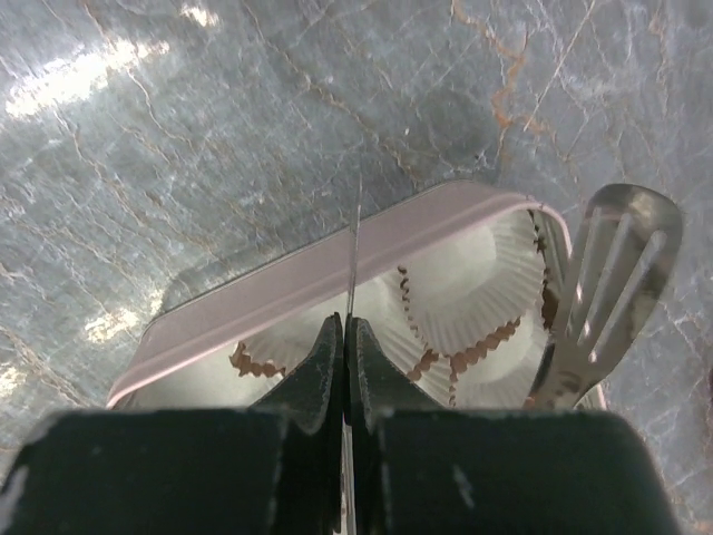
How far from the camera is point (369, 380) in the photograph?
0.092 metres

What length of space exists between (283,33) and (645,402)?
0.299 m

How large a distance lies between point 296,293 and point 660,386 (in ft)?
0.835

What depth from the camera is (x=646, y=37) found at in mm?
199

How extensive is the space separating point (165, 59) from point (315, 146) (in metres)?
0.065

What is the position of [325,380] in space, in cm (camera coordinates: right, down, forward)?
(-0.6, 2.4, 9.2)

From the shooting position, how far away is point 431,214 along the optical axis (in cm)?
16.6

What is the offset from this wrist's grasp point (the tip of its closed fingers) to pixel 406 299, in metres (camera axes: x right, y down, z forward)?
(0.025, -0.007, 0.044)

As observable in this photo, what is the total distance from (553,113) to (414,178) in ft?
0.238

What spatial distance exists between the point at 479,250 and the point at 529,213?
0.030 metres

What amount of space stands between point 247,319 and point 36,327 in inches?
4.20

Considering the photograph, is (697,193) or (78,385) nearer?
(78,385)

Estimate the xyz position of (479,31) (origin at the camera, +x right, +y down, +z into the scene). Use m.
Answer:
(0.053, -0.100, 0.183)

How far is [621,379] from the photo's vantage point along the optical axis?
0.265 metres

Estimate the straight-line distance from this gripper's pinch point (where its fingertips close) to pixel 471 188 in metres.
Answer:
0.077

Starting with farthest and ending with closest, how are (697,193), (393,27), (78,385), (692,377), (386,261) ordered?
1. (692,377)
2. (697,193)
3. (78,385)
4. (393,27)
5. (386,261)

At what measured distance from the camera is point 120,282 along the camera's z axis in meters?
0.187

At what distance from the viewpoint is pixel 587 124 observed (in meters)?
0.207

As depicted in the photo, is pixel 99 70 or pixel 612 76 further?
pixel 612 76

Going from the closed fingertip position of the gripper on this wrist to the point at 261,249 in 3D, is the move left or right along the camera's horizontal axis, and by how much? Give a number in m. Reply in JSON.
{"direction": "left", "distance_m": 0.040}

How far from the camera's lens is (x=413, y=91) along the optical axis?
0.611 ft

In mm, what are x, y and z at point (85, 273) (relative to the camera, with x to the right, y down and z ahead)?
(-114, 2, 183)

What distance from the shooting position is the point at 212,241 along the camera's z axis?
7.45 inches

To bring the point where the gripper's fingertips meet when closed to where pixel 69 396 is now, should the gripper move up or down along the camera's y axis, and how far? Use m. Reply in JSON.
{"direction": "down", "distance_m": 0.038}

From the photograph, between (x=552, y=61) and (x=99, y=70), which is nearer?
(x=99, y=70)

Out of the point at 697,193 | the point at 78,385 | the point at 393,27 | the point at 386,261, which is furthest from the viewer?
the point at 697,193

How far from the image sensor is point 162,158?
175mm
